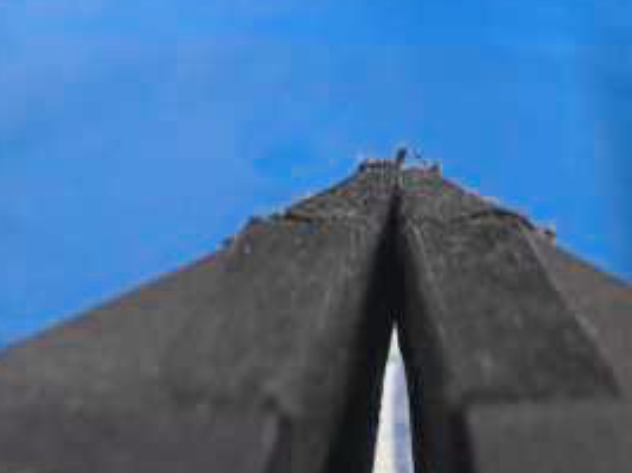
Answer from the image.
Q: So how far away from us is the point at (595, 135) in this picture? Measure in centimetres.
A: Close to 63.8 centimetres.
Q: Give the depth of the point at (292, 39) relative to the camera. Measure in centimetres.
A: The depth is 70.6 centimetres.
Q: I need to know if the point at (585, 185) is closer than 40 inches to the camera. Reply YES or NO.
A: YES.
